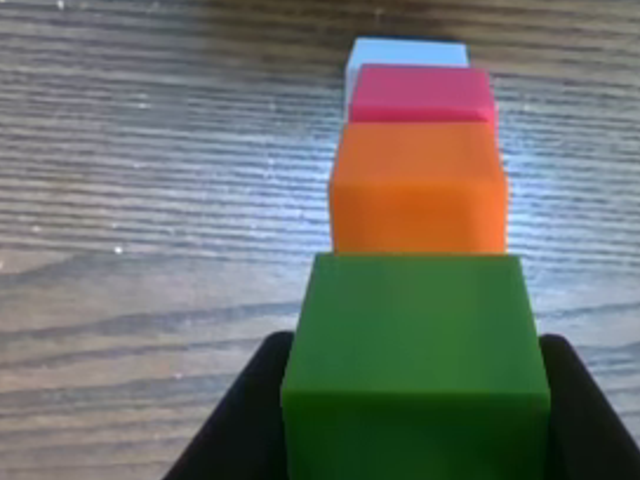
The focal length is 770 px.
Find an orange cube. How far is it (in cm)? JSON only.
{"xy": [417, 177], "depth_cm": 10.9}
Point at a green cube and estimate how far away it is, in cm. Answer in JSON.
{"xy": [417, 391], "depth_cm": 7.4}
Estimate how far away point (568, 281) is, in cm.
20.4
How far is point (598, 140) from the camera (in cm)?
19.0
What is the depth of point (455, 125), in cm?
12.2
